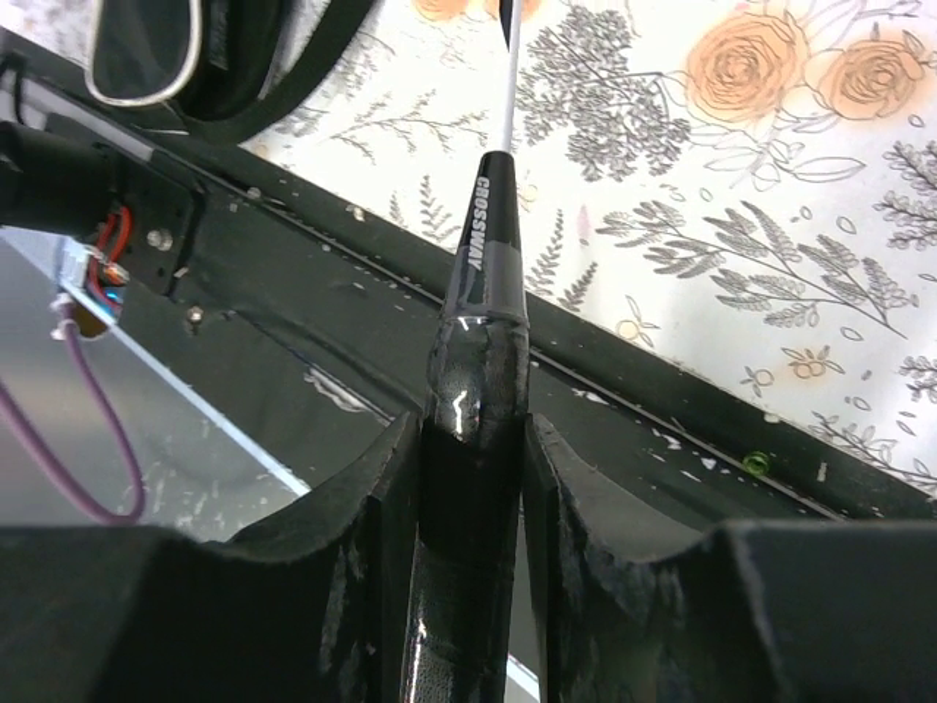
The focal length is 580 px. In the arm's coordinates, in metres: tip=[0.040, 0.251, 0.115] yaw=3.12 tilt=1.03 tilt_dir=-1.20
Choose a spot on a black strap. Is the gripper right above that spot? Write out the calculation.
Black strap: pixel (337, 43)
Going straight down, the gripper lands at: (601, 413)
Error right in the image ≈ -0.135 m
Error up in the image ≈ 0.192 m
Image right, in the arm's axes = (cos(yaw), sin(yaw)) = (cos(3.12), sin(3.12)) = (-1.000, 0.022)
Image up, in the arm's axes = (-sin(yaw), cos(yaw)) = (-0.022, -1.000)
Move = error right * image right + error up * image up = -0.135 * (-1.000, 0.022) + 0.192 * (-0.022, -1.000) = (0.131, -0.195) m
Goal = tip + move = (0.040, 0.251) + (0.131, -0.195) = (0.171, 0.056) m
Length of the move = sqrt(0.131^2 + (-0.195)^2) = 0.235 m
Lined up (within 0.02 m)? 0.235 >= 0.02, so no
